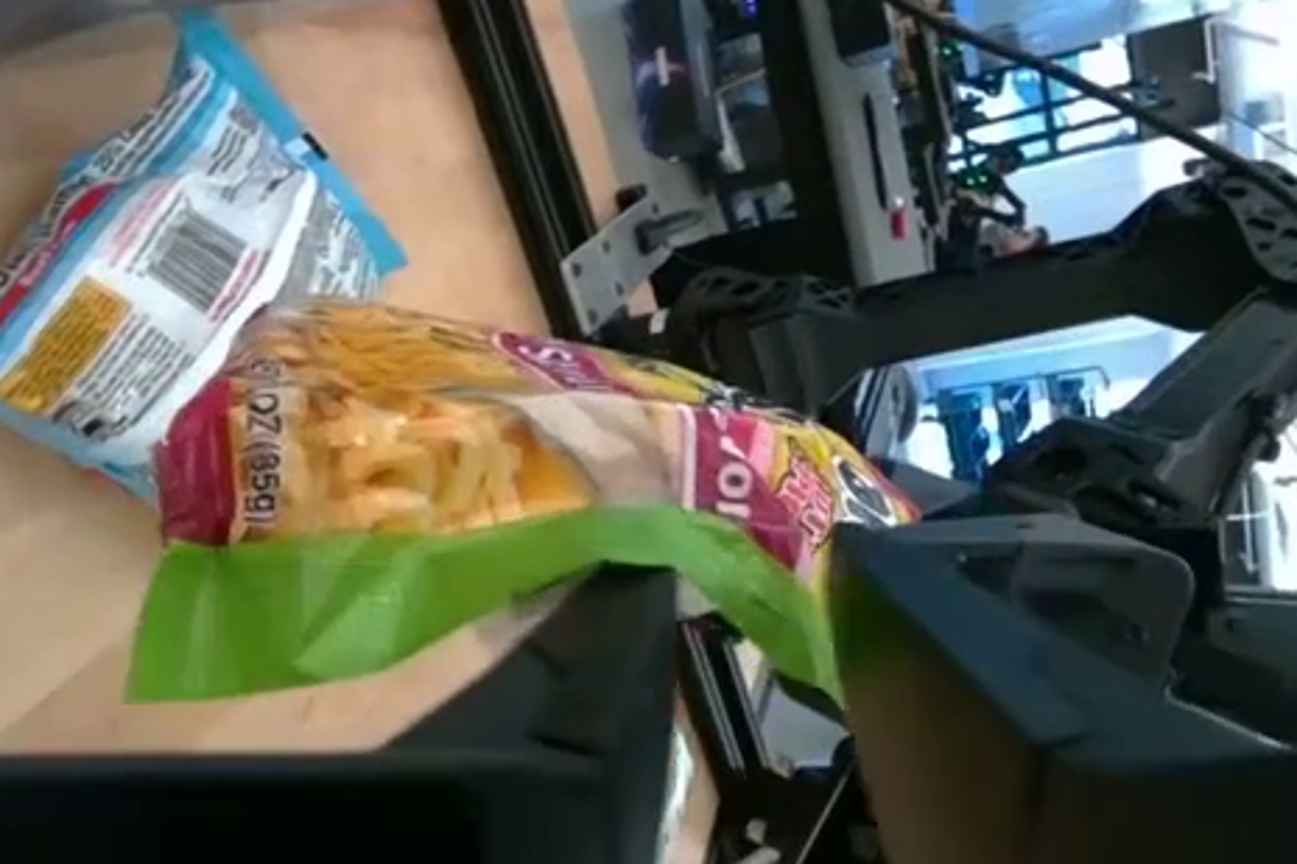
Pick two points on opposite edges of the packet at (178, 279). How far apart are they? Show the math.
Real size ~ 13.2 cm
Endpoints: (47, 442), (300, 129)
Size in pixels = sqrt((300 - 47)**2 + (442 - 129)**2) = 402 px
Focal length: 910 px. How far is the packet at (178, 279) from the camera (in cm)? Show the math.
Depth = focal length * real size / size in pixels = 910 * 13.2 / 402 = 29.9 cm
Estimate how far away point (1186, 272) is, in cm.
46.9
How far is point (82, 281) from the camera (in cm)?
24.9
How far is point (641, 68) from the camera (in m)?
3.241
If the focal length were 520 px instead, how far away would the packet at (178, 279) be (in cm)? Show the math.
Depth = focal length * real size / size in pixels = 520 * 13.2 / 402 = 17.1 cm
